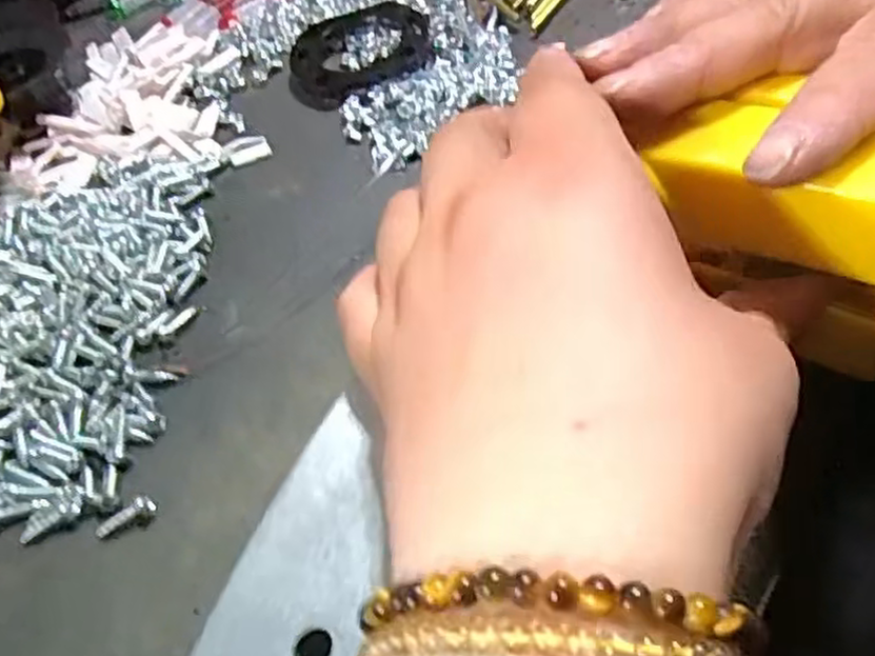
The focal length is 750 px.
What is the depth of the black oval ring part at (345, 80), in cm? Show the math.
Endpoints: (289, 84), (428, 18)
Real span ≈ 6.4 cm
Span in pixels = √((428 - 289)² + (84 - 18)²) = 154 px
Depth = focal length · real span / span in pixels = 750 · 6.4 / 154 = 31.2 cm
